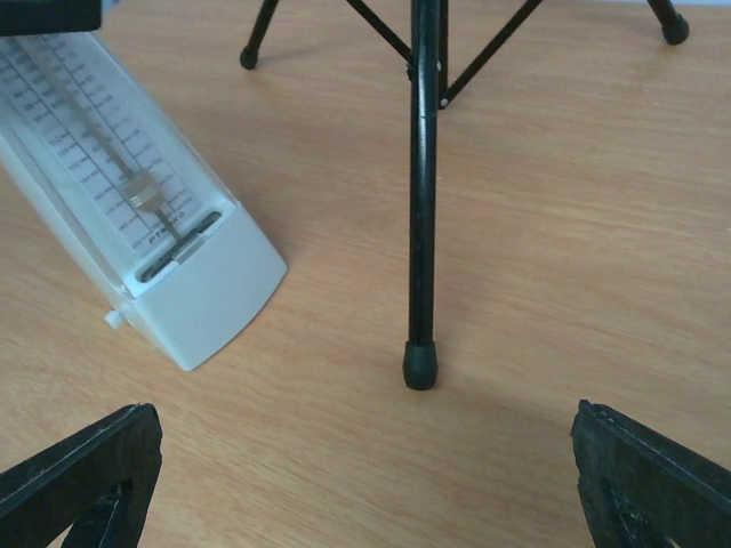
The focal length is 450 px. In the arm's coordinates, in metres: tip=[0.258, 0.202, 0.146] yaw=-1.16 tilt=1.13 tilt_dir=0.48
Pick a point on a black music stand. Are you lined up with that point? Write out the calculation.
Black music stand: at (427, 56)
Where the gripper would land if it went straight down: (409, 534)
Error right in the image ≈ 0.028 m
Error up in the image ≈ 0.171 m
Image right, in the arm's axes = (cos(yaw), sin(yaw)) = (cos(-1.16), sin(-1.16)) = (0.399, -0.917)
Image up, in the arm's axes = (-sin(yaw), cos(yaw)) = (0.917, 0.399)
Move = error right × image right + error up × image up = 0.028 × (0.399, -0.917) + 0.171 × (0.917, 0.399) = (0.168, 0.043) m
New position = tip + move = (0.258, 0.202) + (0.168, 0.043) = (0.426, 0.245) m
Length of the move = √(0.168² + 0.043²) = 0.173 m
Lined up (within 0.02 m)? 0.173 ≥ 0.02, so no
